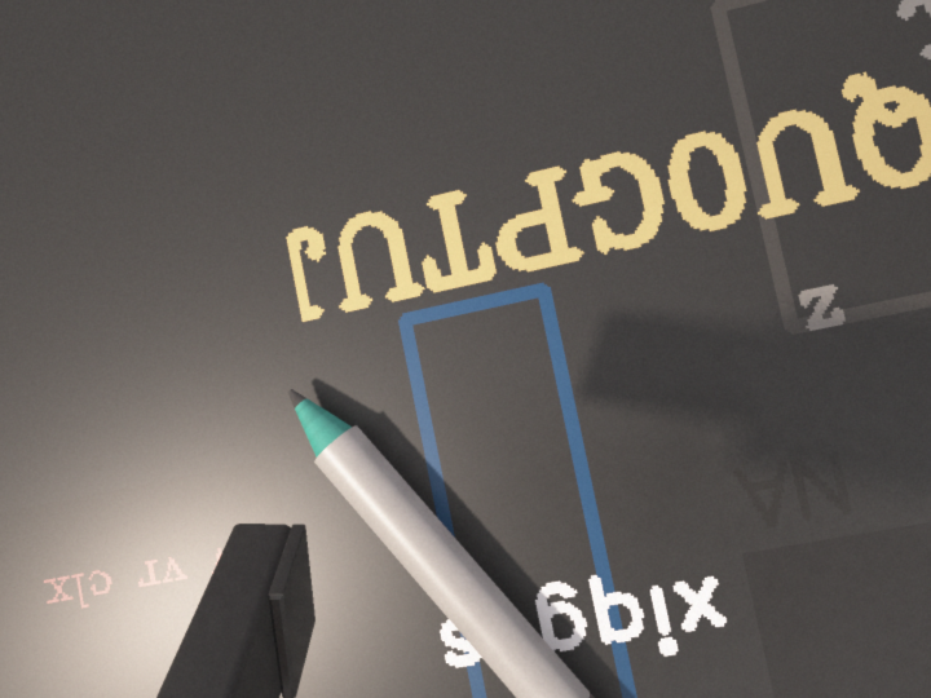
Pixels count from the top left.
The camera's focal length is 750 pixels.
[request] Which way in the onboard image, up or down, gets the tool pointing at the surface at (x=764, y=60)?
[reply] Up
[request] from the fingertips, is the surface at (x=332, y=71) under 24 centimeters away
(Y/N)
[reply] Y
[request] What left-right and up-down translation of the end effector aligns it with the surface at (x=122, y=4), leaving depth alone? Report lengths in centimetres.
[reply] 12.3 centimeters to the left / 7.6 centimeters up
